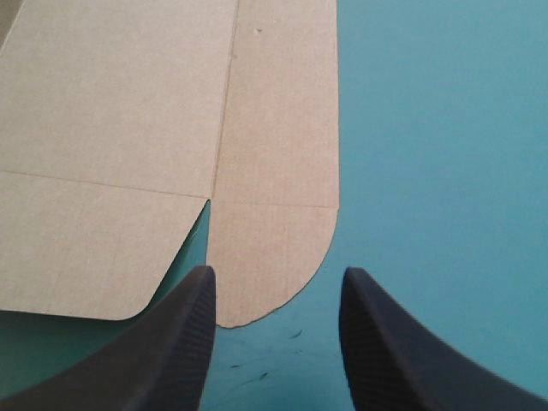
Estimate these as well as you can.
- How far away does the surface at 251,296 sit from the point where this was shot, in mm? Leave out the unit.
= 293
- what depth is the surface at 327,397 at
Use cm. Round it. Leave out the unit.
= 26
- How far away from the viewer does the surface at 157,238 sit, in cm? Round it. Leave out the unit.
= 31
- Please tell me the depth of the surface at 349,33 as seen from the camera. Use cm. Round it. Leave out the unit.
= 40
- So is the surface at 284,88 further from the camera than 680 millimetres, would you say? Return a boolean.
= False
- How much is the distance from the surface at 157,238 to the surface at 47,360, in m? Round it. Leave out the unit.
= 0.10
